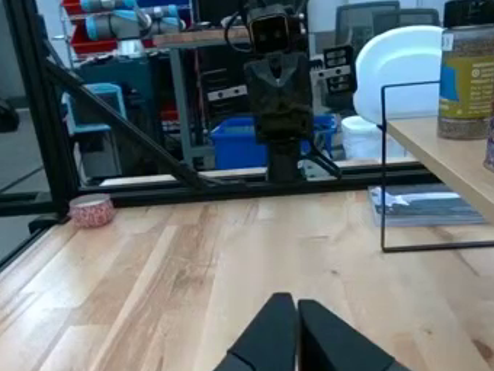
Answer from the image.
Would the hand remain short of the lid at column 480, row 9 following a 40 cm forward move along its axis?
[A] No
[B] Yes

A

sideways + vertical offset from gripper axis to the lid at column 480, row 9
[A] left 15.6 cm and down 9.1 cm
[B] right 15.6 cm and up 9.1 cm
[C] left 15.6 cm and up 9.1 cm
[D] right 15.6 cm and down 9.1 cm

B

